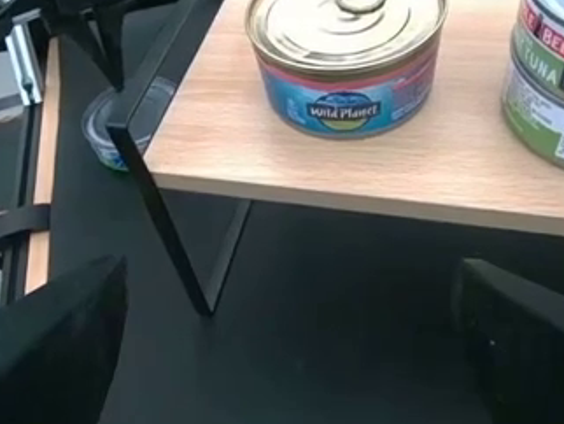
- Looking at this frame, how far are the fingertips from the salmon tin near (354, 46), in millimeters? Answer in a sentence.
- Distance is 146 millimeters.
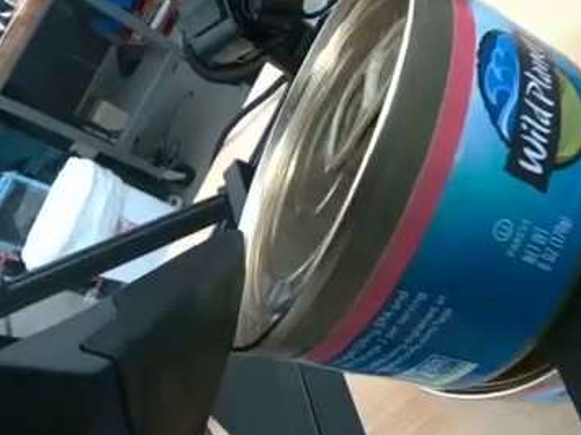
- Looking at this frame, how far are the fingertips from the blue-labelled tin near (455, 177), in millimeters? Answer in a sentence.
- Distance is 34 millimeters.
